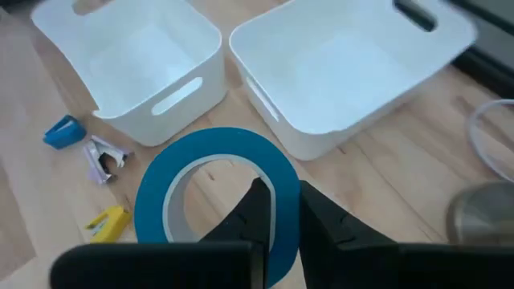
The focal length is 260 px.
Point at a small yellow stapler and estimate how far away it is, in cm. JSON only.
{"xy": [108, 225], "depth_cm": 24.9}
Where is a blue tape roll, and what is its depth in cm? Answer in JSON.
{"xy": [220, 141], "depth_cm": 9.9}
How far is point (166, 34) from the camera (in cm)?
36.4
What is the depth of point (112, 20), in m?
0.34
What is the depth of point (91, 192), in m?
0.28
